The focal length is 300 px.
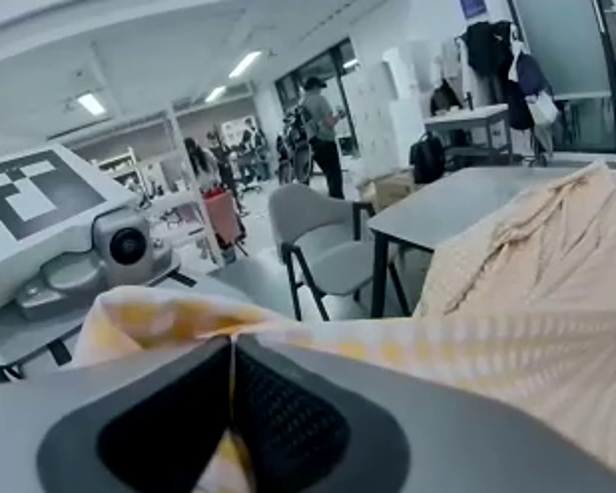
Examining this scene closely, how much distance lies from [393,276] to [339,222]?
382 millimetres

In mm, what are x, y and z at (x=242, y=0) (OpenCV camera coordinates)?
(-509, -2261, 2175)

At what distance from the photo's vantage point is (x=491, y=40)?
2406 millimetres

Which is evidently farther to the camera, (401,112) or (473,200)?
(401,112)

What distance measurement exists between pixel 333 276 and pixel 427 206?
49.9 centimetres

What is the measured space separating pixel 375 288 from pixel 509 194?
522 mm

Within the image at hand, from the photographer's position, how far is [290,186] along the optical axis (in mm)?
1491

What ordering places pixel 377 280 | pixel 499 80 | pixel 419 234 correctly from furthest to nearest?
pixel 499 80 > pixel 377 280 > pixel 419 234

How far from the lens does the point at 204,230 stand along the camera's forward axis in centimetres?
267.9

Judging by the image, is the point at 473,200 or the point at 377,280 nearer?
the point at 473,200

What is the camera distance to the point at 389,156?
13.780 feet

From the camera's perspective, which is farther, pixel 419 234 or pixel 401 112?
pixel 401 112

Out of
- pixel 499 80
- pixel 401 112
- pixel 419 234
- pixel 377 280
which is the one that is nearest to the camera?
pixel 419 234

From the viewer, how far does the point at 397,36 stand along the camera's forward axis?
353.2cm

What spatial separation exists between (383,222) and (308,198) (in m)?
0.628

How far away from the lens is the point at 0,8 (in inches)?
43.52

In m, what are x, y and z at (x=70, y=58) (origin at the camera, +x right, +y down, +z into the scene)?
(-2.509, -1.994, 2.181)

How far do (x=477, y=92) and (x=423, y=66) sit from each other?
93.0 cm

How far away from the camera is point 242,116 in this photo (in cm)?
532.2

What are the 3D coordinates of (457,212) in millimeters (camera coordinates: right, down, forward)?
(438, -87, 868)

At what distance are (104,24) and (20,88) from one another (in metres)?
1.894

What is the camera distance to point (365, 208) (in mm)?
1467

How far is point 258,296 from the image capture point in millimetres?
2350
